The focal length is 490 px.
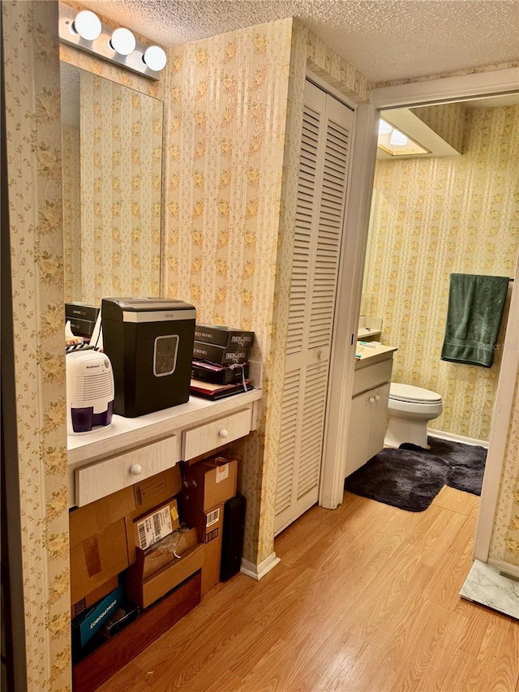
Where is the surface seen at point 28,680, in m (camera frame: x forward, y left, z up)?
(1.29, 0.61, -0.88)

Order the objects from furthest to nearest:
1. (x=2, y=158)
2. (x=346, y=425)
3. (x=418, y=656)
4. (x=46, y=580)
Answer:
1. (x=346, y=425)
2. (x=418, y=656)
3. (x=46, y=580)
4. (x=2, y=158)

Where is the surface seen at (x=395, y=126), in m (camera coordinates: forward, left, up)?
(3.07, -0.85, 1.36)

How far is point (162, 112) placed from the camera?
223 cm

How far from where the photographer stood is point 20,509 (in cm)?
121

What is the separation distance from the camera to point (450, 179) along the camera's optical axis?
3887 mm

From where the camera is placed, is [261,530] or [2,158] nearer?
[2,158]

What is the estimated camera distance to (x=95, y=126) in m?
2.08

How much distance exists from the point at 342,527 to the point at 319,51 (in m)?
2.27

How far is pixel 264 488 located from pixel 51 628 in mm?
1021

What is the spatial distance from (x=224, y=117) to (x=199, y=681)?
2.11m

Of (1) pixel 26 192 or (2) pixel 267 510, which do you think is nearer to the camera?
(1) pixel 26 192

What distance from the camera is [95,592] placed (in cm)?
161

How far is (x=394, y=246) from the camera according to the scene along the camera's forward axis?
420 cm

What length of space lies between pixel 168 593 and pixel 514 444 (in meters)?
1.60

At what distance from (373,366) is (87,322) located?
1.85 meters

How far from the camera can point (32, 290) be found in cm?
117

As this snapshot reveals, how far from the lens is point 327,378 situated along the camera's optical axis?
2.71m

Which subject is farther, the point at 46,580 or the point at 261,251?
the point at 261,251

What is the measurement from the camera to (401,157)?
4027 mm

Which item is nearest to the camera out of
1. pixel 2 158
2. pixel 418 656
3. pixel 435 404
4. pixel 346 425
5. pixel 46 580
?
pixel 2 158

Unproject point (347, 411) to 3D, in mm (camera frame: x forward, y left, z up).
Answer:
(2762, -493, -368)

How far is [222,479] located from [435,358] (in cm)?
270
